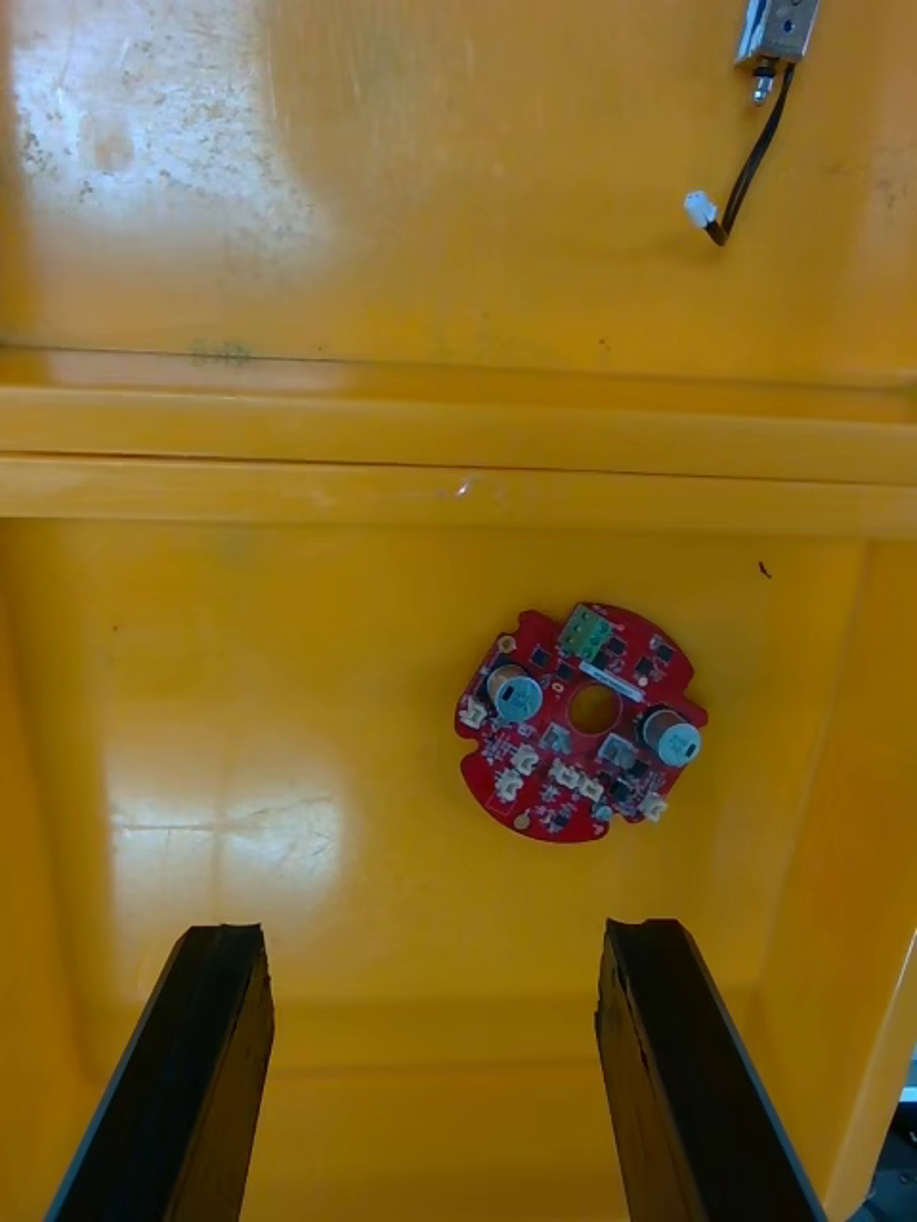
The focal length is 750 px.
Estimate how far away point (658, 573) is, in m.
0.27
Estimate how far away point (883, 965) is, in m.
0.26
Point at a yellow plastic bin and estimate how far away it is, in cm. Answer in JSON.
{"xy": [272, 430], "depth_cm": 17.6}
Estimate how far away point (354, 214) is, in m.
0.22
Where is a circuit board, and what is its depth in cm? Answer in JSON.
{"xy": [530, 757], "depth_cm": 27.0}
